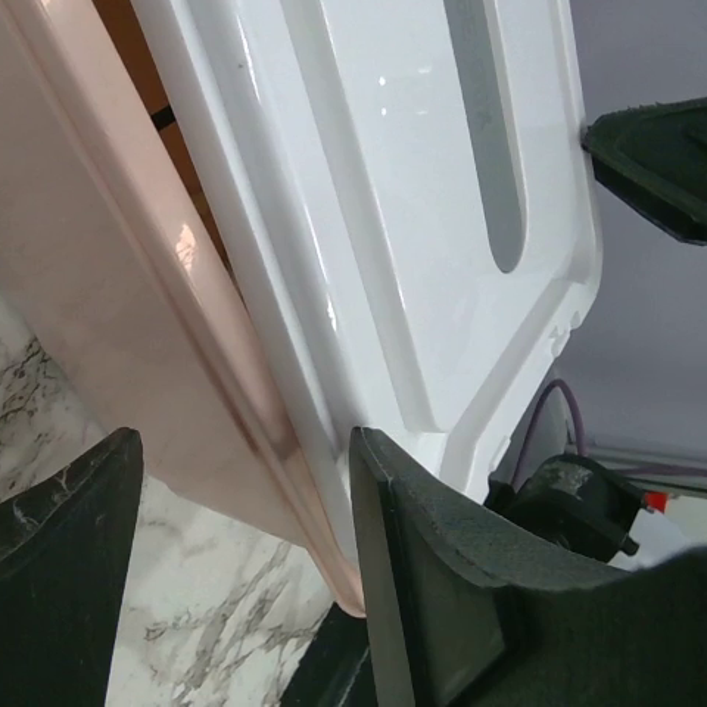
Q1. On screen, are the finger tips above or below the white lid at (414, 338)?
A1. below

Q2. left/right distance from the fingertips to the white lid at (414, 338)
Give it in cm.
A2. right by 4.2

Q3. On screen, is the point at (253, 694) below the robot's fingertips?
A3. yes

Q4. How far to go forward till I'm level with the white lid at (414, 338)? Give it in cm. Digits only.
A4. 2.9

